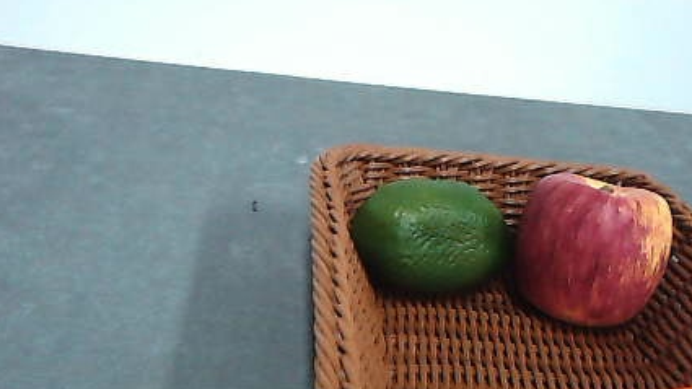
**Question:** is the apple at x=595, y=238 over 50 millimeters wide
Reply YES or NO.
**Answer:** YES.

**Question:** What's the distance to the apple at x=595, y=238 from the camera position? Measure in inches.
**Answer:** Approx. 13.1 inches.

